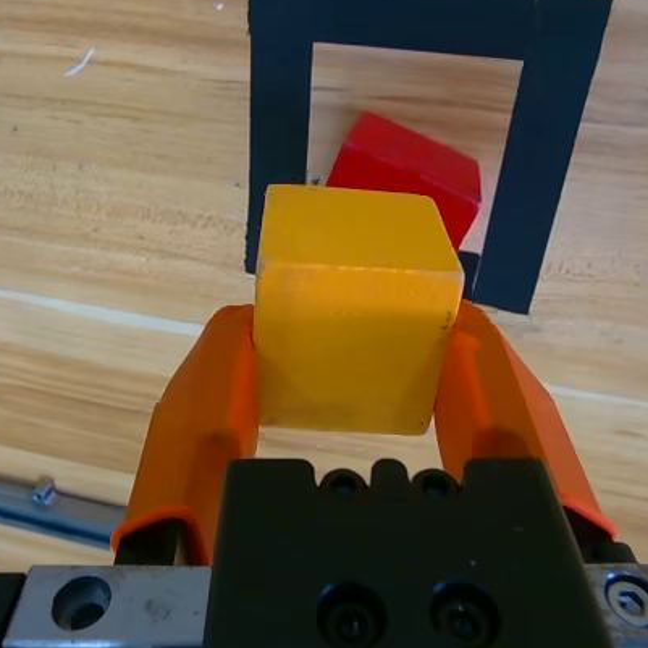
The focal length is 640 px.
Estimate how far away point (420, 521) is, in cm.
7.4
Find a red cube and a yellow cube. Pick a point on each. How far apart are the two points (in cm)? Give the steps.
Red cube: pixel (406, 172), depth ≈ 16.4 cm
Yellow cube: pixel (353, 311), depth ≈ 12.1 cm
Gap in the image plane ≈ 3.8 cm
Depth gap = 16.4 - 12.1 = 4.3 cm
Straight-line distance = √(gap in the image plane² + depth gap²) = √(3.8² + 4.3²) = 5.7 cm
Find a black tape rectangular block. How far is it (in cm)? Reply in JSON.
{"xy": [281, 113], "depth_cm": 20.4}
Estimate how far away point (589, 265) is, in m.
0.21
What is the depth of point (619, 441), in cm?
23.6
